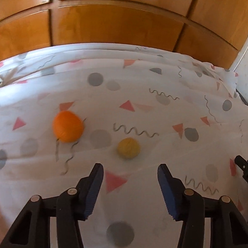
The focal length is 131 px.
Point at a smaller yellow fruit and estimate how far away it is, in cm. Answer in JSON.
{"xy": [128, 148], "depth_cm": 14.8}
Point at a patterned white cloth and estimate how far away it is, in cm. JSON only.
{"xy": [152, 120], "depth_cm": 20.7}
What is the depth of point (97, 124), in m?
0.181
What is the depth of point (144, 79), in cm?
25.7
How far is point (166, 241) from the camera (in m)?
0.106
